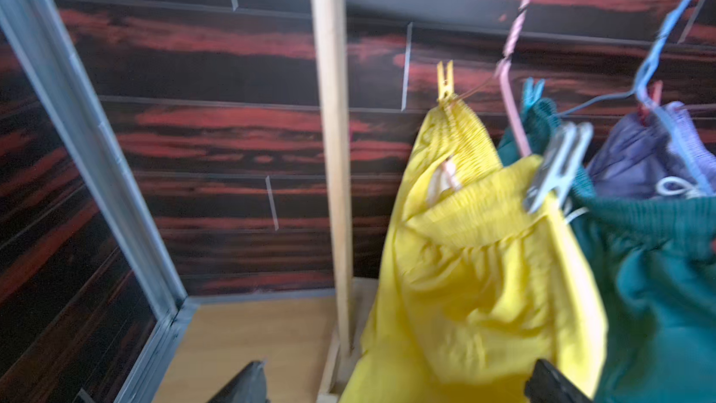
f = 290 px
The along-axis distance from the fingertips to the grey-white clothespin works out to 10.1 cm.
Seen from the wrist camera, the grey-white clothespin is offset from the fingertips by 10.0 cm to the right.
